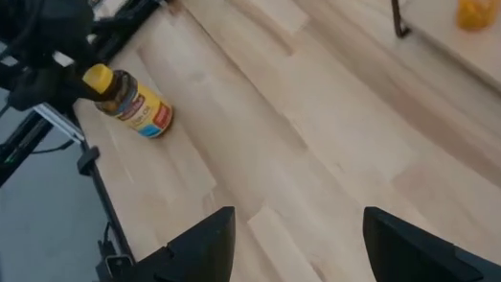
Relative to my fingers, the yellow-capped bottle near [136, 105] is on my left.
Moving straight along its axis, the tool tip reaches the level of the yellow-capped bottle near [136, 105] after 39 centimeters.
